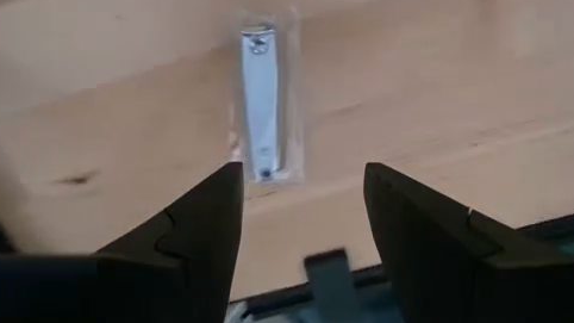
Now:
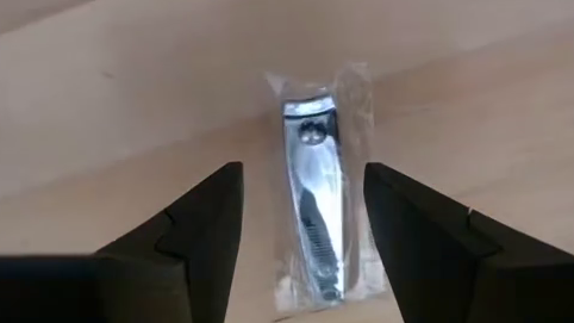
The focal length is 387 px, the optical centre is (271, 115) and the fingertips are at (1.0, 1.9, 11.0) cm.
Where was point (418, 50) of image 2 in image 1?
out of view
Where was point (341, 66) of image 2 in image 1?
[281, 7]
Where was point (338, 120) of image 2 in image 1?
[277, 40]
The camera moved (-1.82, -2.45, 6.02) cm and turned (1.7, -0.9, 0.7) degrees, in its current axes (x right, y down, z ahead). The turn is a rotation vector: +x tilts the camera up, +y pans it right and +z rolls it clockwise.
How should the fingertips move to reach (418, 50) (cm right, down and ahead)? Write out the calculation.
Same point in image 1: out of view, so can't triangulate
Depth ≈ 11.4 cm
Right of the camera = (x − centre x) × depth ÷ focal length = (418 − 271) × 11.4 ÷ 387 = 4.3 cm
Down from the camera = (y − centre y) × depth ÷ focal length = (50 − 115) × 11.4 ÷ 387 = -1.9 cm
From the fingertips = (right, down, depth) − fingertips = (4.3, -1.9, 11.4) − (1.0, 1.9, 11.0) = (3.3, -3.8, 0.4) cm
Between the fingers? no
